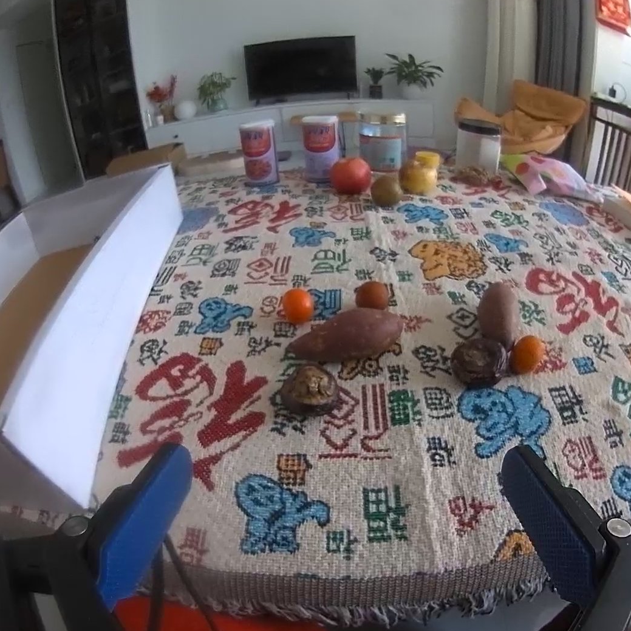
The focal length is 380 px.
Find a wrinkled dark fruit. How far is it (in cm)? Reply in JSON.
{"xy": [478, 361], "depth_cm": 27.5}
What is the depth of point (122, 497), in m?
0.074
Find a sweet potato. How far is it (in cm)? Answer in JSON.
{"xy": [357, 333], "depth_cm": 29.0}
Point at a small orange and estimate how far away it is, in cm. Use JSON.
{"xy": [529, 350], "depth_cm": 27.6}
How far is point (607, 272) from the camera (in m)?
0.407
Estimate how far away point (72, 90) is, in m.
2.104
